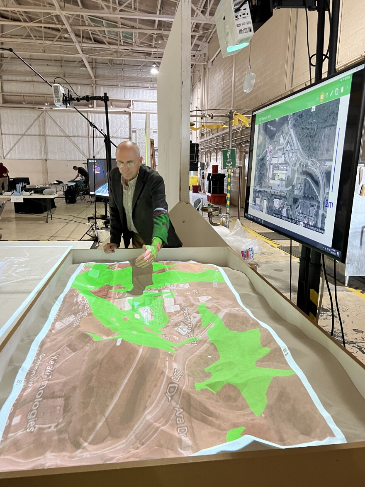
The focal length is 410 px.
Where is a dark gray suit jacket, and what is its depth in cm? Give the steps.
Location: (140, 208)
Edge pixels: (117, 167), (148, 244)
Size in pixels = √((148 − 117)² + (244 − 167)²) = 83 px
Physical size ≈ 65.0 cm
Depth = focal length × physical size / size in pixels = 410 × 65.0 / 83 = 321.1 cm
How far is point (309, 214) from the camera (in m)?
2.22
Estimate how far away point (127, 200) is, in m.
3.18
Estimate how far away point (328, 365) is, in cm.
197.1
